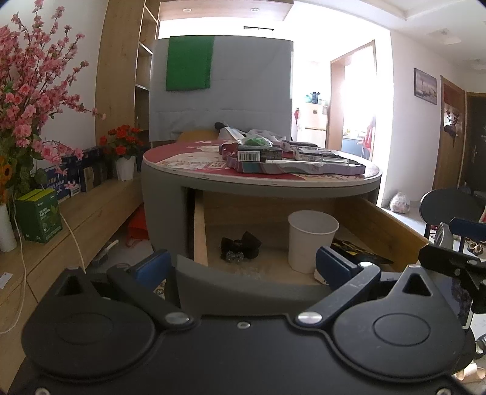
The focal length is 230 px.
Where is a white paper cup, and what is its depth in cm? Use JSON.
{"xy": [311, 240], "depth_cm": 23.2}
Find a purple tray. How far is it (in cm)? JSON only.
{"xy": [297, 167], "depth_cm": 26.7}
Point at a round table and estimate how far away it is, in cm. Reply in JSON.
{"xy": [182, 179], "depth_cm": 27.3}
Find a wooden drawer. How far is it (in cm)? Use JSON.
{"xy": [385, 231], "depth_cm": 29.3}
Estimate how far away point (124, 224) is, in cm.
159.8
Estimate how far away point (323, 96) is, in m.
3.939
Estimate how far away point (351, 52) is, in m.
2.758
